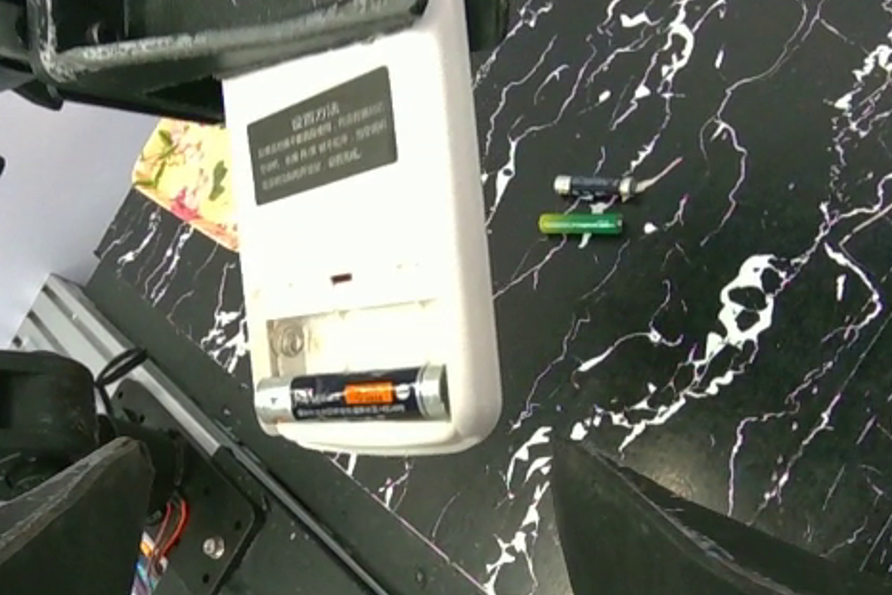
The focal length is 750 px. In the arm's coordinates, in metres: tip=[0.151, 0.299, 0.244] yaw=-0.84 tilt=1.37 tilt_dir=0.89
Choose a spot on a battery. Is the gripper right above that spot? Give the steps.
Battery: pixel (406, 395)
Going straight down, the gripper lands at: (352, 463)
Gap right in the picture ≈ 0.020 m
Gap up in the picture ≈ 0.006 m
Picture right, in the arm's axes = (cos(yaw), sin(yaw)) = (cos(-0.84), sin(-0.84)) = (0.667, -0.745)
Picture up, in the arm's axes = (-sin(yaw), cos(yaw)) = (0.745, 0.667)
Move = gap right × picture right + gap up × picture up = 0.020 × (0.667, -0.745) + 0.006 × (0.745, 0.667) = (0.018, -0.011) m
Goal = tip + move = (0.151, 0.299) + (0.018, -0.011) = (0.169, 0.288) m
Length of the move = √(0.018² + (-0.011)²) = 0.021 m
Lined up (within 0.02 m)? 0.021 ≥ 0.02, so no
